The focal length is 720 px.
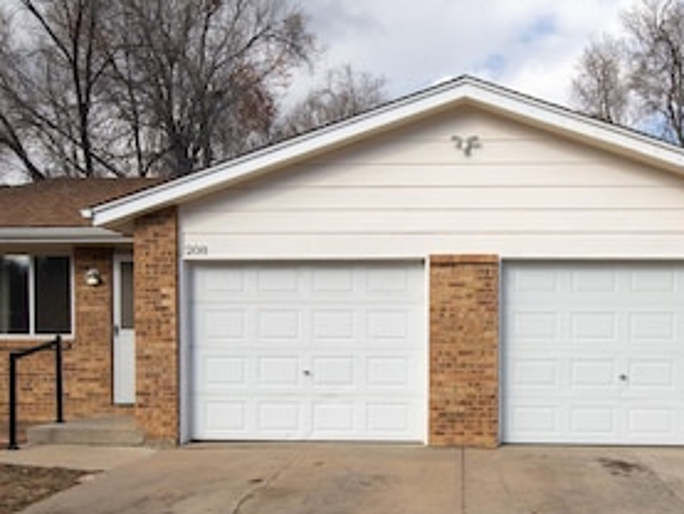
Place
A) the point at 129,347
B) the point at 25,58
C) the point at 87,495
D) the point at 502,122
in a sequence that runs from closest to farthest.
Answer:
the point at 87,495 → the point at 502,122 → the point at 129,347 → the point at 25,58

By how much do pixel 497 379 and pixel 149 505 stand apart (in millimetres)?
3763

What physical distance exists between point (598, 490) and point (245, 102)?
1817 cm

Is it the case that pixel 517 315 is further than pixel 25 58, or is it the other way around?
pixel 25 58

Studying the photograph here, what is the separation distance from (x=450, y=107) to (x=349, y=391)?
11.5 feet

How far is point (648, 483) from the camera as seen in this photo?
642 centimetres

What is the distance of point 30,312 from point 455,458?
6587 mm

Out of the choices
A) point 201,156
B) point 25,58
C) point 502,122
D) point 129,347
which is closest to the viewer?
point 502,122

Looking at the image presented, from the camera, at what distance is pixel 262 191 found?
8.72 meters

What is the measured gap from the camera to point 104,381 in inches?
417

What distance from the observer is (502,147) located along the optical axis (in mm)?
8135

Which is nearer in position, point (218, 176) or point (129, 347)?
point (218, 176)

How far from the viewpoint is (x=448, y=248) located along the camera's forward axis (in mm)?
8202

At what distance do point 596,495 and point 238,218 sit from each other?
504 centimetres

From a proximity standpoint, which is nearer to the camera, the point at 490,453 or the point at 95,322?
the point at 490,453

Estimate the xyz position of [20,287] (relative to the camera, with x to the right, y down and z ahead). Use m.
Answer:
(-4.39, 0.42, 11.03)

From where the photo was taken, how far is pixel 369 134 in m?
8.34

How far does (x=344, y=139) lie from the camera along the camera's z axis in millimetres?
8296

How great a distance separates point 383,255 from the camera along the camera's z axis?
329 inches

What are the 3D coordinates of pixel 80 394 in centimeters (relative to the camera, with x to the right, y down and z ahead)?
(-349, 188, 1070)

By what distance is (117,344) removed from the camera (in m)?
10.6

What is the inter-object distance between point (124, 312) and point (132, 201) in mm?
2330

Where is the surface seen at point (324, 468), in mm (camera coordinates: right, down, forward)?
(-123, 2120, 7388)
